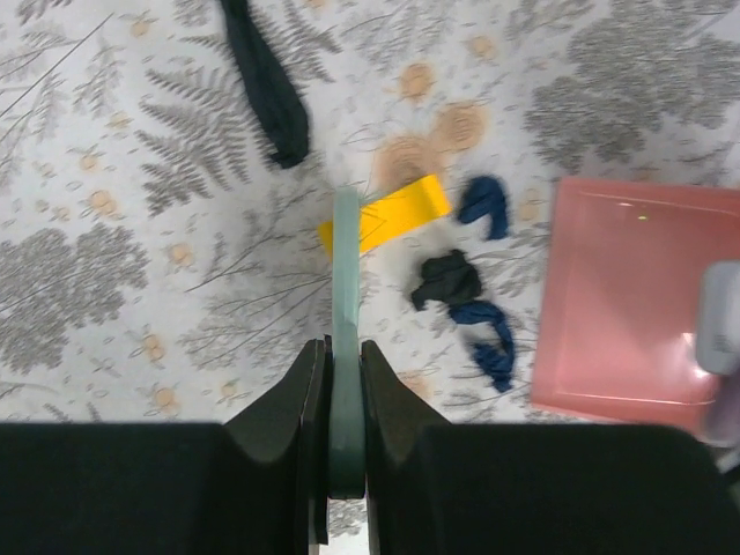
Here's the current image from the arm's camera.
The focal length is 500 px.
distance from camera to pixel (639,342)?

Its depth is about 32.5 cm.

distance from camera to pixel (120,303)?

Its depth is about 31.1 cm.

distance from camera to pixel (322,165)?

Its depth is about 31.0 cm.

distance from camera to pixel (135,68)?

Its depth is about 30.2 cm.

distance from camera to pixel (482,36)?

Its depth is about 30.9 cm.

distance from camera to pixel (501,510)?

Its depth is about 3.1 cm.

